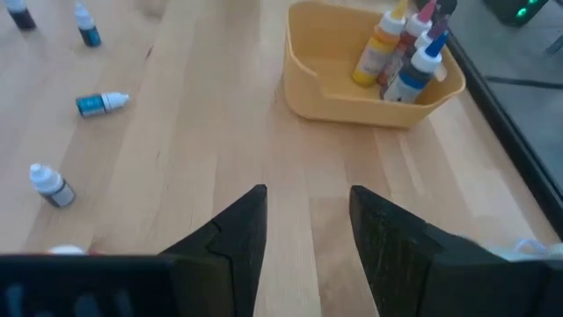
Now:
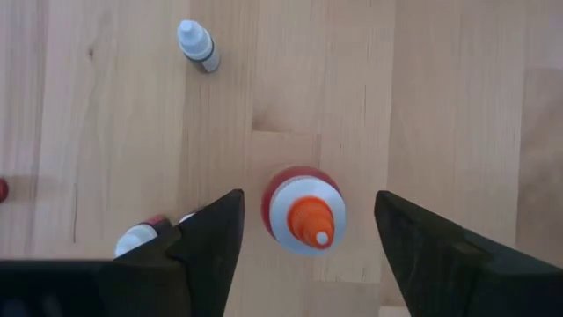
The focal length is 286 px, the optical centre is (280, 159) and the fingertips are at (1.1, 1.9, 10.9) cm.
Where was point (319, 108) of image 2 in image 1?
[150, 234]
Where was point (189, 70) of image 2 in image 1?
[44, 205]
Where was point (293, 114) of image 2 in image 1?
[127, 240]
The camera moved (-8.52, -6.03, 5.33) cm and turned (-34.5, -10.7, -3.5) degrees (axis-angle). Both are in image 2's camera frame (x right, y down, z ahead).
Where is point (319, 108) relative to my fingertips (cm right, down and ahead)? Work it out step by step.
Same point in image 1: (150, 234)
Lens distortion: small
With the camera's turn undone = (150, 234) rotated by (34.5, 10.7, 3.5) degrees = (209, 50)
Shift in x = 209 - 319 = -110 px
Pixels from centre = 209 - 280 = -71 px
Depth = (focal length * move right - pixels from centre * move ahead) / shift = (286 * (-8.52) - (-71) * 5.33) / (-110) = (-2436.72 - (-378.43)) / (-110) = -2058.29 / (-110) = 18.7 cm
Right of the camera = (x - centre x) * depth / focal length = (319 - 280) * 18.7 / 286 = 2.5 cm
Down from the camera = (y - centre y) * depth / focal length = (108 - 159) * 18.7 / 286 = -3.3 cm
From the fingertips = (right, down, depth) - fingertips = (2.5, -3.3, 18.7) - (1.1, 1.9, 10.9) = (1.4, -5.2, 7.8) cm
Between the fingers? no
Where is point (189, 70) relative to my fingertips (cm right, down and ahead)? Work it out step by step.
Same point in image 1: (44, 205)
Lens distortion: small
With the camera's turn undone = (44, 205) rotated by (34.5, 10.7, 3.5) degrees = (108, 15)
Shift in x = 108 - 189 = -81 px
Pixels from centre = 108 - 280 = -172 px
Depth = (focal length * move right - pixels from centre * move ahead) / shift = (286 * (-8.52) - (-172) * 5.33) / (-81) = (-2436.72 - (-916.76)) / (-81) = -1519.96 / (-81) = 18.8 cm
Right of the camera = (x - centre x) * depth / focal length = (189 - 280) * 18.8 / 286 = -6.0 cm
Down from the camera = (y - centre y) * depth / focal length = (70 - 159) * 18.8 / 286 = -5.9 cm
From the fingertips = (right, down, depth) - fingertips = (-6.0, -5.9, 18.8) - (1.1, 1.9, 10.9) = (-7.1, -7.8, 7.9) cm
Between the fingers? no
